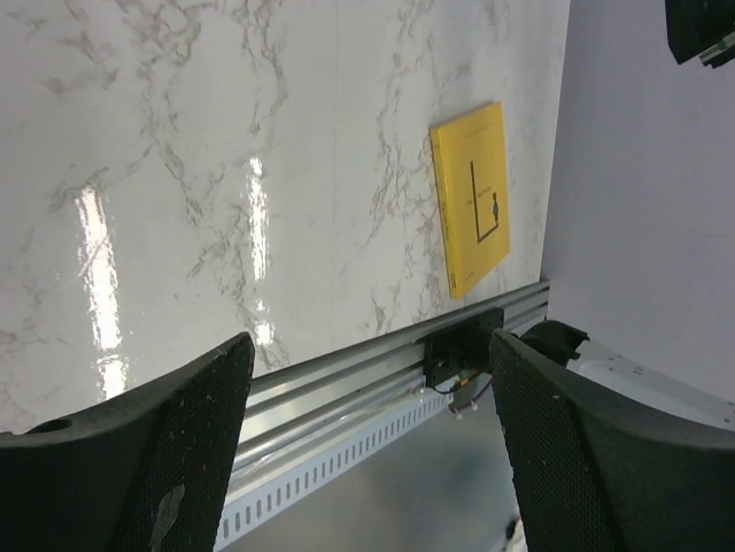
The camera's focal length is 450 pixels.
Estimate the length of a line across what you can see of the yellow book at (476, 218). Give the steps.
True size ≈ 21.4 cm
Opposite edges: (465, 114), (483, 276)
Size in pixels = sqrt((483 - 465)^2 + (276 - 114)^2) = 163 px
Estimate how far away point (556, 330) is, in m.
0.541
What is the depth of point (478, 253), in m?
0.594
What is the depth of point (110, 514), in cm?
6.7
